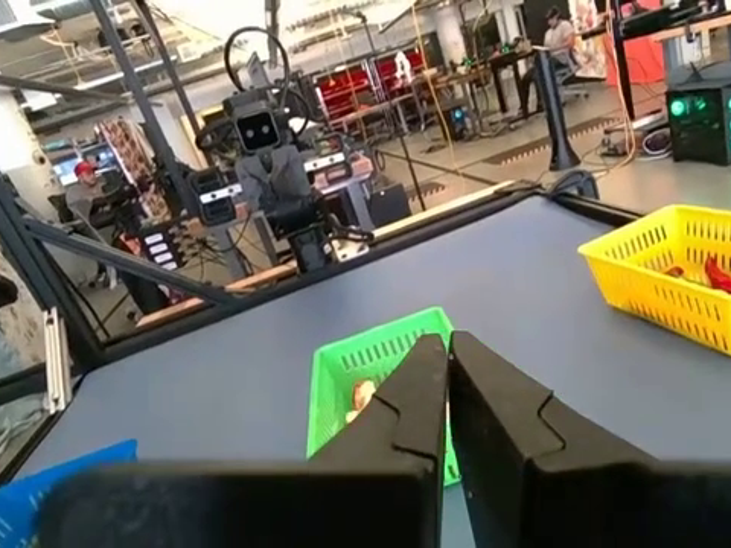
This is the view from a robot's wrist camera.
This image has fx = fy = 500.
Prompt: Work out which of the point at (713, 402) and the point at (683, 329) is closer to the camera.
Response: point at (713, 402)

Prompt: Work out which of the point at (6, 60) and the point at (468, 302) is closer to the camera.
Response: point at (468, 302)

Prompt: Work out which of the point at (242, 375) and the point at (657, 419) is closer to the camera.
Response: point at (657, 419)

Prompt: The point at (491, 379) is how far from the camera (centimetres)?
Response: 7.8

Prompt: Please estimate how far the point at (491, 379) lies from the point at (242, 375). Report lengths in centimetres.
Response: 48.6

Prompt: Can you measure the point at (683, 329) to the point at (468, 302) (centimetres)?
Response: 20.2

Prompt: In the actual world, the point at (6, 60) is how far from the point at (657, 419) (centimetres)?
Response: 374.3

